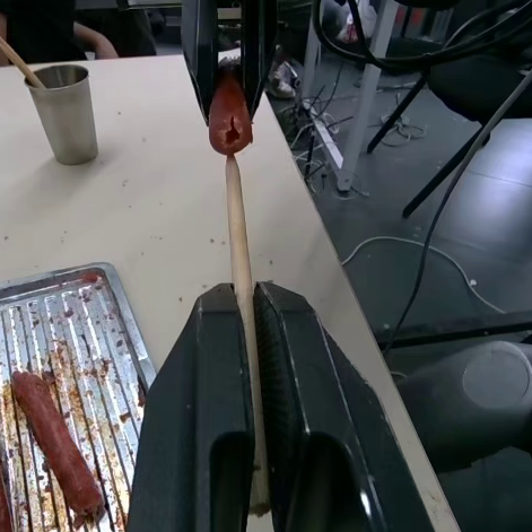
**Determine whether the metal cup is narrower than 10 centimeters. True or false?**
true

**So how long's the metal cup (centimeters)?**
10.1

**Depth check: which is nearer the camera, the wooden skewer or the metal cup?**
wooden skewer

